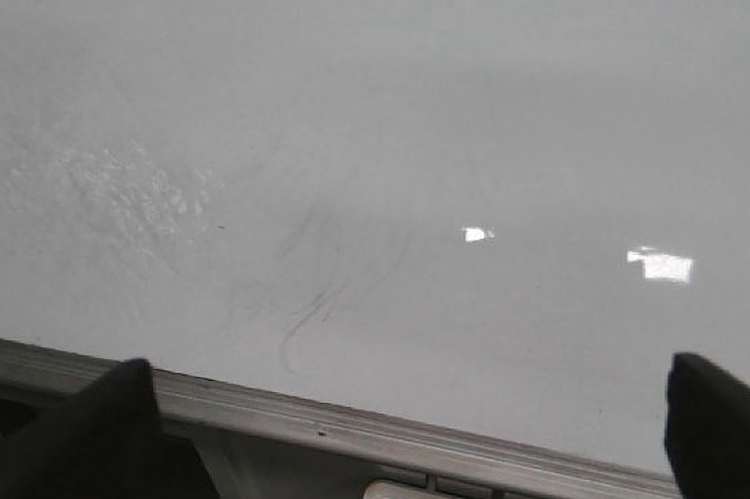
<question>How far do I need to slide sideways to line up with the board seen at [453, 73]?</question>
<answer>right 17 mm</answer>
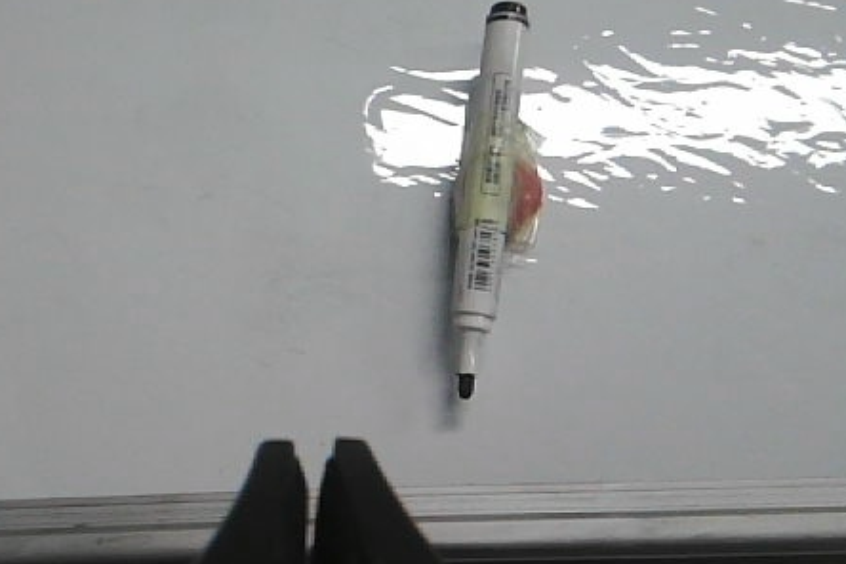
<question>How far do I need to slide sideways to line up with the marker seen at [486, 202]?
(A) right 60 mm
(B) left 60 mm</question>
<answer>A</answer>
